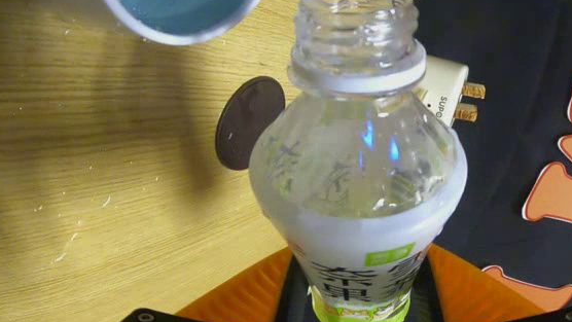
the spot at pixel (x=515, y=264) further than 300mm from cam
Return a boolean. true
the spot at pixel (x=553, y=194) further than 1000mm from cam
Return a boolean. false
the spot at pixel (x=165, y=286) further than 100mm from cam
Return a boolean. true
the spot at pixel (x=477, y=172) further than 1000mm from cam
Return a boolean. false
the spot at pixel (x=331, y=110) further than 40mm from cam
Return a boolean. true
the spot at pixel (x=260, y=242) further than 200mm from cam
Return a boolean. true
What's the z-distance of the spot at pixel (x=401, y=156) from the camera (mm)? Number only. 77
